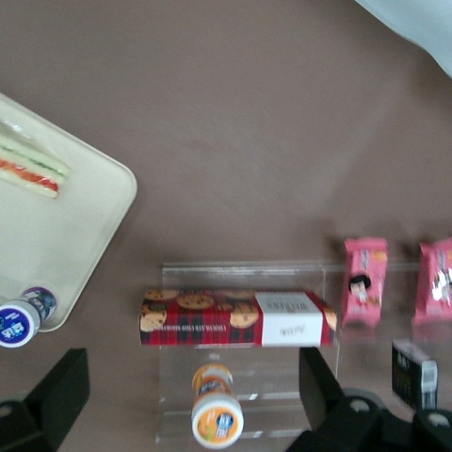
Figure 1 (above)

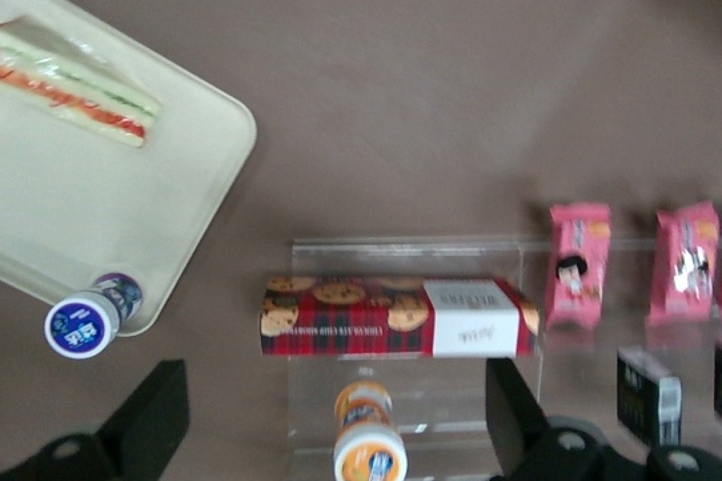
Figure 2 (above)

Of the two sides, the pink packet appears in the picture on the right.
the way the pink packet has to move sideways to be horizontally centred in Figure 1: left.
